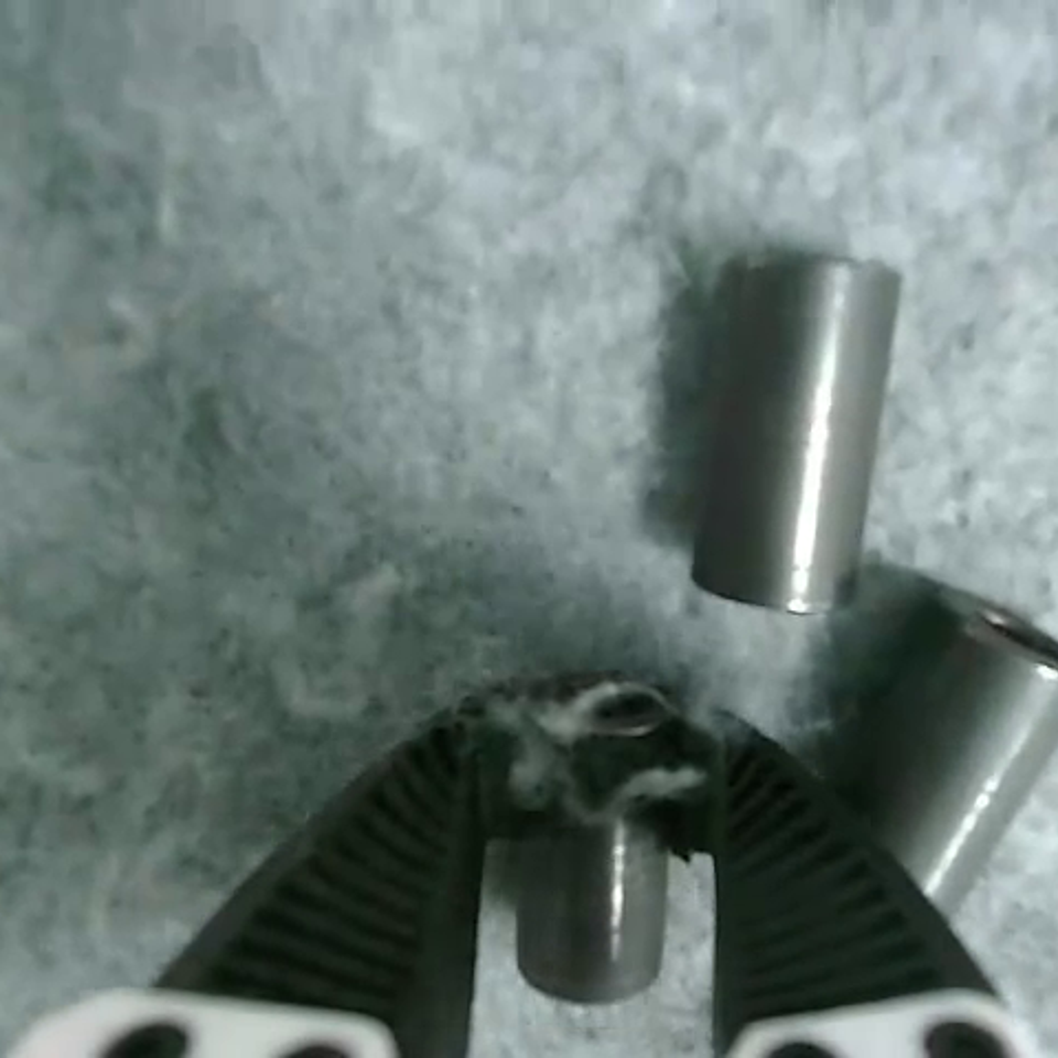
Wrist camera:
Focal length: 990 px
- Quick one: is the dark sleeve near 587,904 under 40 mm wide? (Y/N)
- Y.
